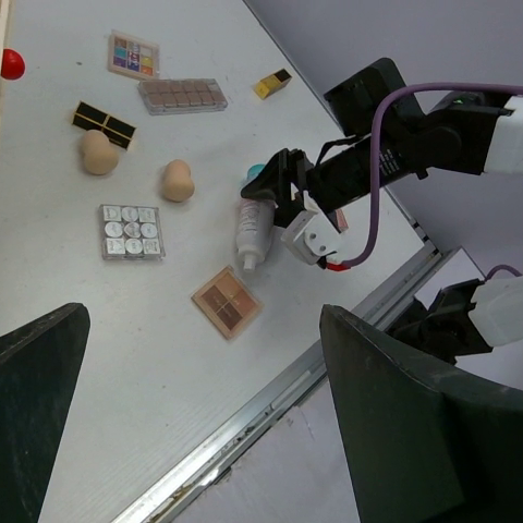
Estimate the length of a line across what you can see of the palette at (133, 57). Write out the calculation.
Actual span ~ 7.1 cm
Edges: (108, 50), (158, 64)
Span in the image = sqrt((158 - 108)**2 + (64 - 50)**2) = 52 px
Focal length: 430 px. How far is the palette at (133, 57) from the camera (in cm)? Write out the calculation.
Depth = focal length * actual span / span in the image = 430 * 7.1 / 52 = 58.7 cm
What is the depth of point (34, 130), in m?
0.497
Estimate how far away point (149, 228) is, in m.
0.500
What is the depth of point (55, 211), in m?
0.470
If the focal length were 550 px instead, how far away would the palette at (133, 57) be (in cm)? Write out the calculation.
Depth = focal length * actual span / span in the image = 550 * 7.1 / 52 = 75.1 cm
